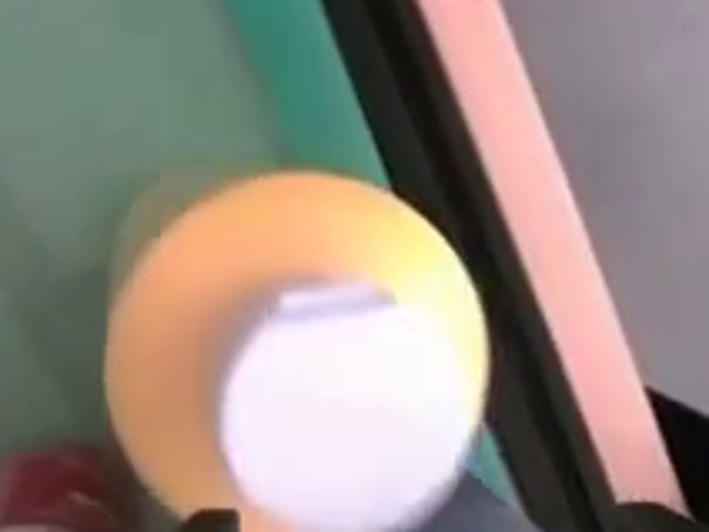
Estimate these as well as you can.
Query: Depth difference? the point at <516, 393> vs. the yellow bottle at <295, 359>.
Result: Around 15.1 cm.
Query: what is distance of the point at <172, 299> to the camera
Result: Around 14.3 cm.
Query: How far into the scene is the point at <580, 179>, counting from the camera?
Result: Around 118.6 cm.
